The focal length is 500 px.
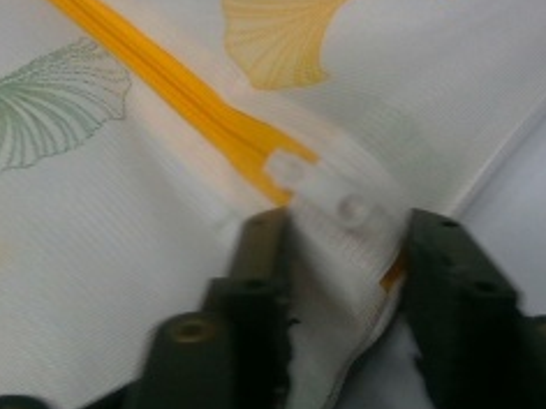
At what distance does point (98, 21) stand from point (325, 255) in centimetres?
10.4

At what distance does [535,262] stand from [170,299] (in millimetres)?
87

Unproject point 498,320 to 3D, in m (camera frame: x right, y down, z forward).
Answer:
(0.033, 0.017, 0.070)

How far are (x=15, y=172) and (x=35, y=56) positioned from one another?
42 millimetres

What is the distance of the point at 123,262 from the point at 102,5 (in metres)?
0.085

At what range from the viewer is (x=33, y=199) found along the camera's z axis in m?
0.122

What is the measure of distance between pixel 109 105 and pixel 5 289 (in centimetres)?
5.5

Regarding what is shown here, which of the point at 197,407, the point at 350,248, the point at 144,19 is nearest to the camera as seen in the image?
the point at 197,407

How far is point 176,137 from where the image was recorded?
0.130m

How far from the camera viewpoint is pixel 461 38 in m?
0.148

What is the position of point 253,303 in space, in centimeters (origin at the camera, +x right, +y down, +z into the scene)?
(-0.3, 1.5, 7.4)

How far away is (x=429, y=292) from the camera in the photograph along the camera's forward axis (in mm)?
82

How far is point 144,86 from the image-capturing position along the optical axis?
0.140 m

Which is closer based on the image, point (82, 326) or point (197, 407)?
point (197, 407)

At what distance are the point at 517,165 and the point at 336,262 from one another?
5.9cm

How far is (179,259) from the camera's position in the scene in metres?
0.115

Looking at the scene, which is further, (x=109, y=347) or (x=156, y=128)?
(x=156, y=128)

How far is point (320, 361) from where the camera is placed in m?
0.098

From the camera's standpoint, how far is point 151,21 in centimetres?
15.3

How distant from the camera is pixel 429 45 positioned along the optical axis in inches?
5.74

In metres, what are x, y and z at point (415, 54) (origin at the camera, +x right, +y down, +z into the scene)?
(0.041, -0.043, 0.144)

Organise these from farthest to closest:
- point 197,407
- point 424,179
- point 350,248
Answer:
point 424,179
point 350,248
point 197,407

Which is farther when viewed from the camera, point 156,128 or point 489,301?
point 156,128
